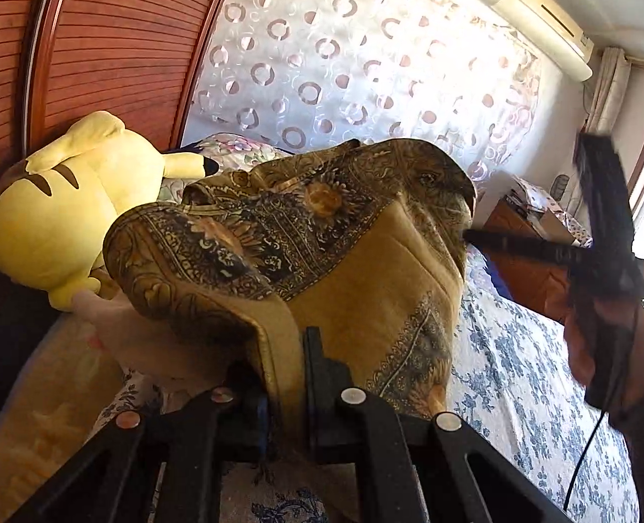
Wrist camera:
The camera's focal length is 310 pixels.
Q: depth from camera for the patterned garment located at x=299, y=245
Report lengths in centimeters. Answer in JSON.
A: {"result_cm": 15.3}
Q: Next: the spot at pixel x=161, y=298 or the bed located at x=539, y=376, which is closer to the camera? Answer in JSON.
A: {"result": "spot at pixel x=161, y=298"}
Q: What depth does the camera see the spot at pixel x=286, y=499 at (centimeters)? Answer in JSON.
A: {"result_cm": 11.0}
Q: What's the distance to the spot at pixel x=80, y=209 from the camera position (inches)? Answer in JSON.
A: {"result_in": 13.0}
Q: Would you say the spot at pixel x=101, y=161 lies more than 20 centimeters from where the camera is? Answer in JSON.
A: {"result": true}
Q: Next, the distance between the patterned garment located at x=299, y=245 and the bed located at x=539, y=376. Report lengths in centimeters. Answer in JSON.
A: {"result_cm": 32.6}
